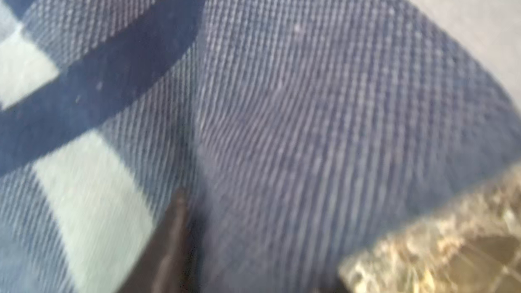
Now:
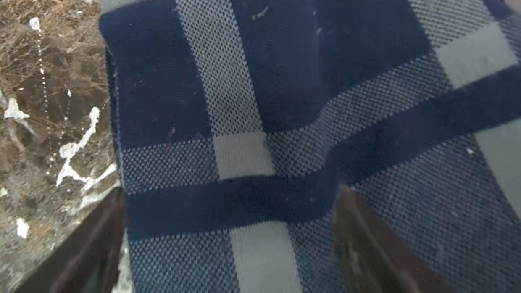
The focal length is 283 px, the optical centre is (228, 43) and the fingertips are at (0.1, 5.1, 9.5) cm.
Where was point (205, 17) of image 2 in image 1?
out of view
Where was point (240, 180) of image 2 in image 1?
[29, 98]
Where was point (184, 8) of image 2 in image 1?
out of view
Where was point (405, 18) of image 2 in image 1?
out of view
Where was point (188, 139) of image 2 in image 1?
out of view
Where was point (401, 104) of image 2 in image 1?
out of view
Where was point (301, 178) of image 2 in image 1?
[79, 63]
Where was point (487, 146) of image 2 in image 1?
out of view
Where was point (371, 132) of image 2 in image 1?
out of view
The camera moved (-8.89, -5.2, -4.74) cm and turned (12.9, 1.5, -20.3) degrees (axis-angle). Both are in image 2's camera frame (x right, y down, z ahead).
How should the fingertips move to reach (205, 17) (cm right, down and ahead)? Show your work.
Same point in image 1: out of view, so can't triangulate
Estimated depth ≈ 14.9 cm
Right of the camera ≈ -1.2 cm
Down from the camera ≈ -1.2 cm
From the fingertips = (right, down, depth) - fingertips = (-1.2, -1.2, 14.9) - (0.1, 5.1, 9.5) = (-1.3, -6.3, 5.4) cm
If I closed now, would that point be between the fingertips? no
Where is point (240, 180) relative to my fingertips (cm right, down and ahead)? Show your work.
Same point in image 1: (29, 98)
Lens distortion: small
Corrected for the turn = (29, 98) rotated by (-12.9, -1.5, 20.3) degrees = (-10, 87)
Shift in x = -10 - 240 = -250 px
Pixels from centre = -10 - 228 = -238 px
Depth = (focal length · move right - pixels from centre · move ahead) / shift = (283 · (-8.89) - (-238) · (-4.74)) / (-250) = (-2515.87 - 1128.12) / (-250) = -3643.99 / (-250) = 14.6 cm
Right of the camera ≈ 0.6 cm
Down from the camera ≈ 6.6 cm
From the fingertips = (right, down, depth) - fingertips = (0.6, 6.6, 14.6) - (0.1, 5.1, 9.5) = (0.5, 1.5, 5.1) cm
If I closed now, would that point be between the fingertips? no
